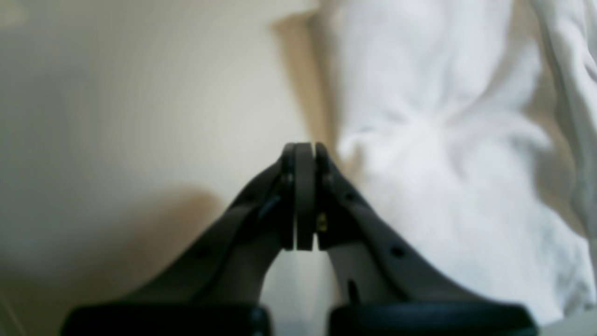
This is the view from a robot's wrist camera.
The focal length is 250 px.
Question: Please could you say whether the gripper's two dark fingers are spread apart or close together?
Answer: Close together, nearly shut

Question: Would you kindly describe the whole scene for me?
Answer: A dark gripper reaches in from the bottom of the picture over a pale, smooth surface. A whitish, crumpled-looking item lies on the right, and soft shadows fall on the left. Most of the view is blurry.

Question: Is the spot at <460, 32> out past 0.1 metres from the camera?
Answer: Yes.

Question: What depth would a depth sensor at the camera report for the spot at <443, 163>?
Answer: ~0.177 metres.

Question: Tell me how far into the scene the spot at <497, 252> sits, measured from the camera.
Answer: ~0.168 metres.

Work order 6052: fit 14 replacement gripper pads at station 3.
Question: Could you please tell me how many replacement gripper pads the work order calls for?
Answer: The work order calls for 14 replacement gripper pads.

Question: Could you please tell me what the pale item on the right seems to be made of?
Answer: It seems to be made of soft cloth, though the blur makes it hard to be certain.

